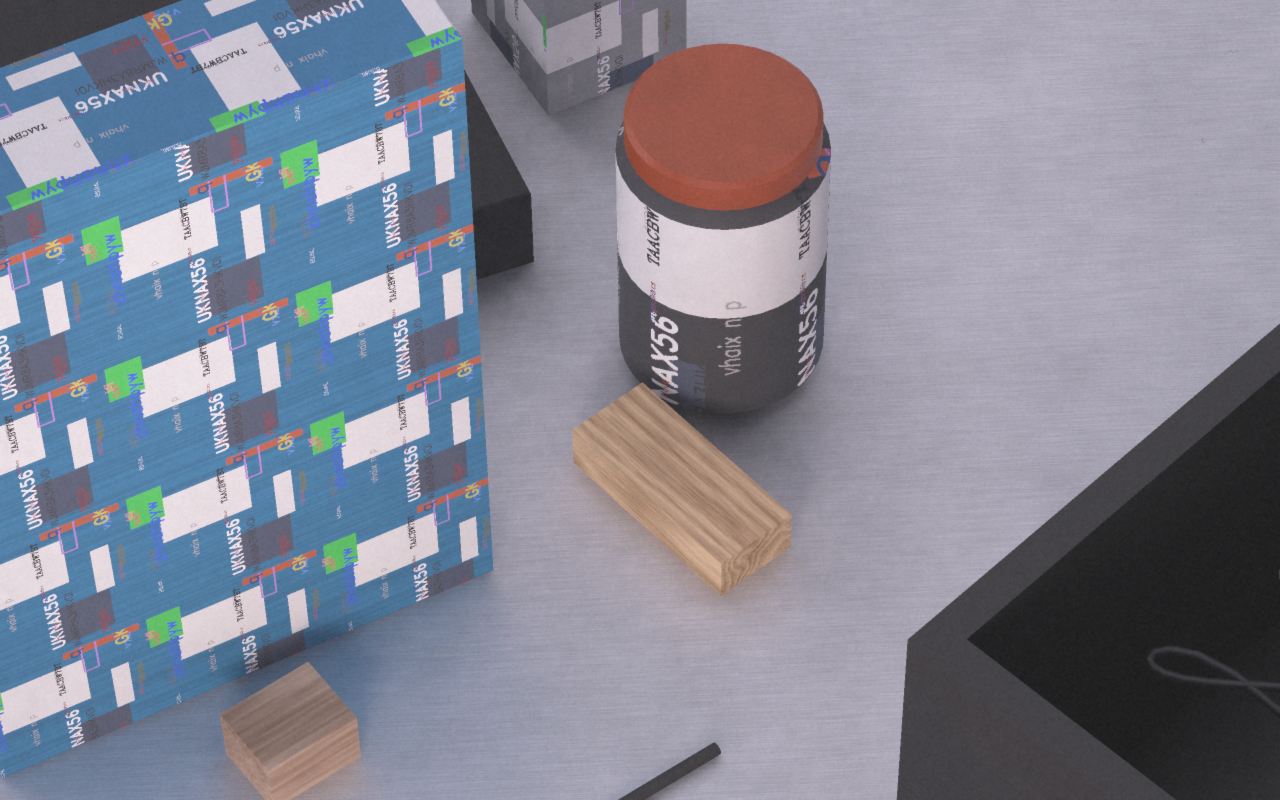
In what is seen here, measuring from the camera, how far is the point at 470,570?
156.6cm

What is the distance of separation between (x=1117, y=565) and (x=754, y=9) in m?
0.429

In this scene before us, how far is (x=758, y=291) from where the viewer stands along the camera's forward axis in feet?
5.119

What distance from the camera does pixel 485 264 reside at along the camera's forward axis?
1658mm

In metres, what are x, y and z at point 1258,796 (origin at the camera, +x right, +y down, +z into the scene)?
(0.219, 0.140, 1.504)

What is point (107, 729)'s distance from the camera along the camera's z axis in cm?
152.6

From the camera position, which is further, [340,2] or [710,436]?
[710,436]

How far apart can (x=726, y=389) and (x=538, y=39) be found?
18.2 centimetres

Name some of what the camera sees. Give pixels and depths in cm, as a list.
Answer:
- block [291, 734]: 149.8 cm

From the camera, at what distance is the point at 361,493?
1.499 metres

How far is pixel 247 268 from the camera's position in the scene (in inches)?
54.44

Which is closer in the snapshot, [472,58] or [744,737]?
[744,737]

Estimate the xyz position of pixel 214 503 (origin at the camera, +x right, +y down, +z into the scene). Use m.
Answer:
(-0.147, 0.036, 1.463)

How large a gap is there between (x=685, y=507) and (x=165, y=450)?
225 mm

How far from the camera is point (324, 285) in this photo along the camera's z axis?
140.8 centimetres

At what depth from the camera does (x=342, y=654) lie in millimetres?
1550

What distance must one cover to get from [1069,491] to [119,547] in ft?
1.207

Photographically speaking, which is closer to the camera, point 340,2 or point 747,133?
point 340,2
